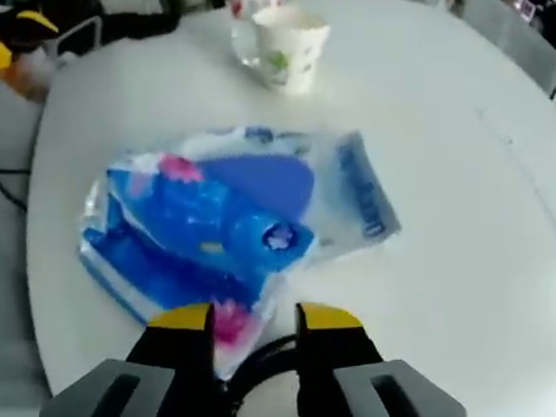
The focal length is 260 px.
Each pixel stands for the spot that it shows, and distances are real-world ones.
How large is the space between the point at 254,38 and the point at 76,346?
0.33 m

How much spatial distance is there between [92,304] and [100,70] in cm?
34.3

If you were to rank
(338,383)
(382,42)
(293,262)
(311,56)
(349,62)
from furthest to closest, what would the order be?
(382,42), (349,62), (311,56), (293,262), (338,383)

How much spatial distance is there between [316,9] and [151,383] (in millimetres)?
568

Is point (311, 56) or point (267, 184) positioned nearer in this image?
point (267, 184)

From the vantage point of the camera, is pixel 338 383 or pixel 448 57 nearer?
pixel 338 383

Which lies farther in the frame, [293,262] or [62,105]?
[62,105]

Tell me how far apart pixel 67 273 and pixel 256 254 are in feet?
0.51

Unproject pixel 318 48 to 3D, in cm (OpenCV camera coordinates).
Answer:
(4.3, -14.8, 20.7)

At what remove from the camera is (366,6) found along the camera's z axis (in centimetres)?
44.1

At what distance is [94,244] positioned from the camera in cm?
13.8

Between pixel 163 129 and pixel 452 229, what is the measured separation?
0.28 meters

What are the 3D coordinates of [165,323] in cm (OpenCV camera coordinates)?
(-4.1, 4.5, 8.4)

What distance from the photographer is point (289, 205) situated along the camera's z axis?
17.9 centimetres

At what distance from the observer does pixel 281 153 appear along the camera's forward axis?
204 mm

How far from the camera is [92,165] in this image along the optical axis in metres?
0.20

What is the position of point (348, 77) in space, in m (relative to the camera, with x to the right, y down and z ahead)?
(0.088, -0.154, 0.275)

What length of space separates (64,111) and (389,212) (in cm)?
38.7

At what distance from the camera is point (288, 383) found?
13.3 centimetres

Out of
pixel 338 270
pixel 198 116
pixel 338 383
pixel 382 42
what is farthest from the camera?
pixel 382 42

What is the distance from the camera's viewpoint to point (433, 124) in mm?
246

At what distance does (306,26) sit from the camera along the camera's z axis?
0.21 m

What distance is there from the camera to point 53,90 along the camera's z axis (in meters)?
0.27
